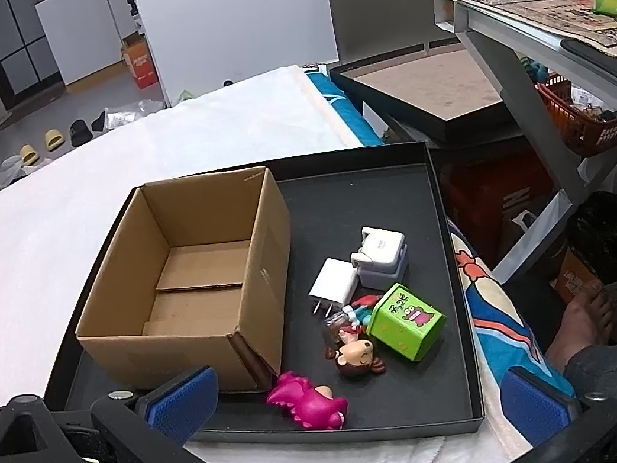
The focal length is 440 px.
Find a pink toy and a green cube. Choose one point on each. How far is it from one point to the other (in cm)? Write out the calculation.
Pink toy: pixel (308, 408), depth ~ 32.0 cm
Green cube: pixel (406, 322), depth ~ 34.6 cm
Difference across the image ~ 9.8 cm
Depth difference = 34.6 - 32.0 = 2.6 cm
Straight-line distance = sqrt(difference across the image**2 + depth difference**2) = sqrt(9.8**2 + 2.6**2) = 10.1 cm
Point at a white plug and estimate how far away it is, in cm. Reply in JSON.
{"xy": [332, 284], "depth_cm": 41.2}
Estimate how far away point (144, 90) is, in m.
2.11
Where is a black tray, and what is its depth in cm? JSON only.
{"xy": [414, 212], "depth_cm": 48.6}
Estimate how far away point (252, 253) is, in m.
0.34
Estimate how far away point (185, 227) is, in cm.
46.4
